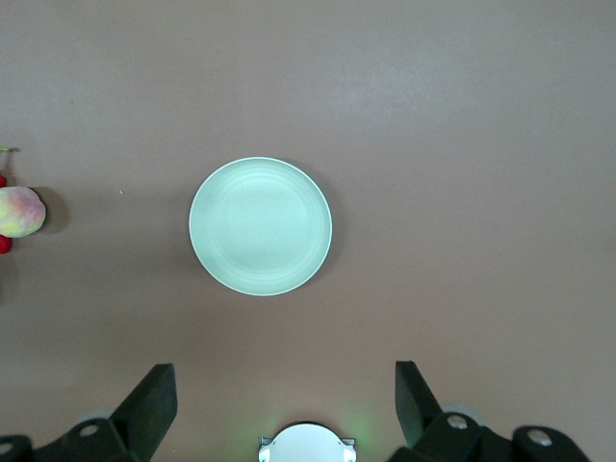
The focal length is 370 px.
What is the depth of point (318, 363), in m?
0.679
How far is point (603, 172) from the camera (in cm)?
57.6
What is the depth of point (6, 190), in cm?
55.2
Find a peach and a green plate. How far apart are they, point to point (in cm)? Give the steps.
Peach: pixel (19, 213), depth ≈ 55.3 cm
Green plate: pixel (261, 226), depth ≈ 60.5 cm
Offset across the image ≈ 35.7 cm
Depth offset = 60.5 − 55.3 = 5.2 cm
Straight-line distance = √(offset across the image² + depth offset²) = √(35.7² + 5.2²) = 36.1 cm
